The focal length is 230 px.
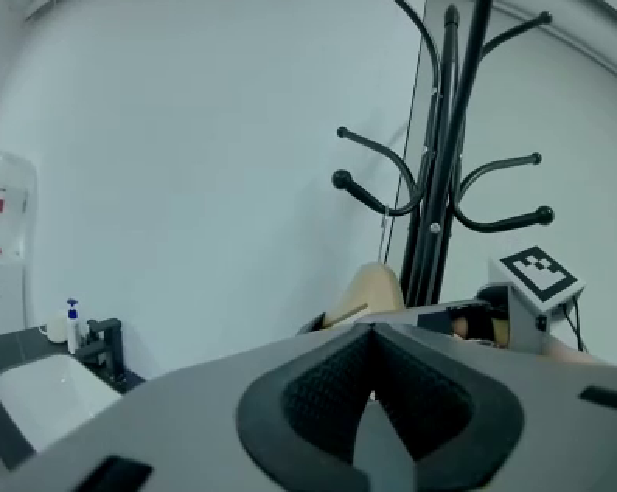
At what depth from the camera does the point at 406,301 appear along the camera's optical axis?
0.889 feet

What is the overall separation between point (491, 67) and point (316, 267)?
103.8cm

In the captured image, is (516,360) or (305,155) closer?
(516,360)

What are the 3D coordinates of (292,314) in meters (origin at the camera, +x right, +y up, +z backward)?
(-0.042, -0.171, -0.596)

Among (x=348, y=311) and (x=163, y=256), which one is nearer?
(x=348, y=311)

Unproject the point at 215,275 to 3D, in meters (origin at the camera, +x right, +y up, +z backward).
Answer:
(-0.248, -0.080, -0.633)

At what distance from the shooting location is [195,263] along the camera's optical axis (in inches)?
25.39

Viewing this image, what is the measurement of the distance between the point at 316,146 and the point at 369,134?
139 millimetres

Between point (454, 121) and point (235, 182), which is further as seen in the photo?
point (235, 182)

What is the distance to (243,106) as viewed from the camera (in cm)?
61.0

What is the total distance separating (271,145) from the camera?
0.591m

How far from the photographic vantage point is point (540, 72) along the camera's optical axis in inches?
20.81

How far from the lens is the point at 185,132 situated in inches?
25.70

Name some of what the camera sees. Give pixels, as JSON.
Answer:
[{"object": "grey fabric", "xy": [392, 491]}]

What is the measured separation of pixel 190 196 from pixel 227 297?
29.3cm

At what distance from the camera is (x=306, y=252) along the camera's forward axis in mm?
580

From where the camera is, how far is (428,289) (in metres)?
0.255

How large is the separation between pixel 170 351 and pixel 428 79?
49.39 inches
